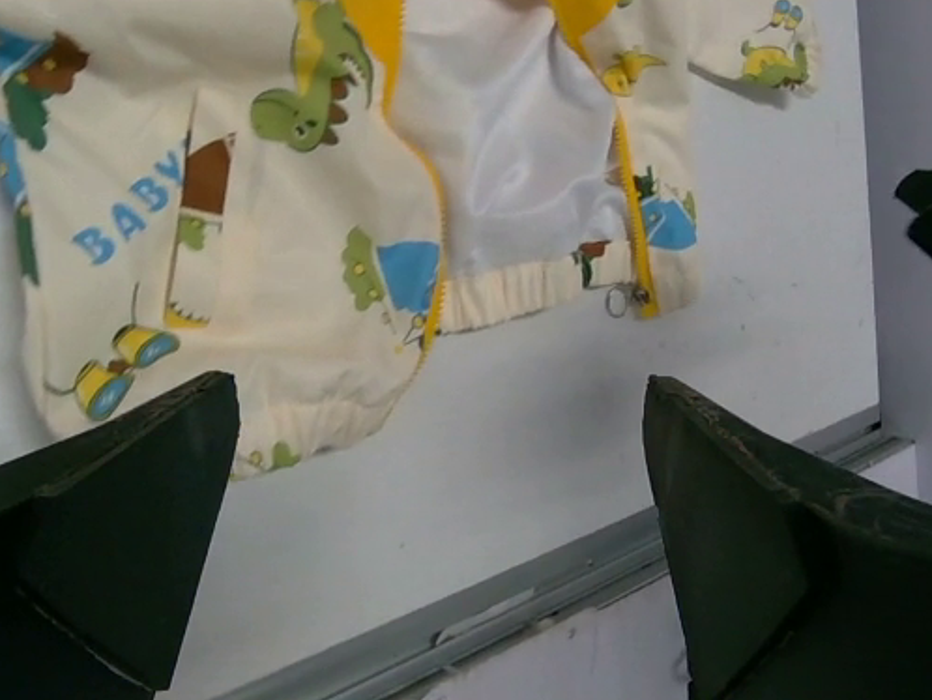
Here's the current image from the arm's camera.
[request] Looking at the image, is the elastic hem at (515, 298) situated on the gripper's left or right? Use a full sentence.
[reply] To line up with the elastic hem at (515, 298), the gripper must shift right.
[request] How much more must the gripper move forward for its fingers to be level with the elastic hem at (515, 298) (cm)? Use a full sentence.
[reply] Looking down the gripper's axis, the fingertips are behind the elastic hem at (515, 298) by 17.4 centimetres.
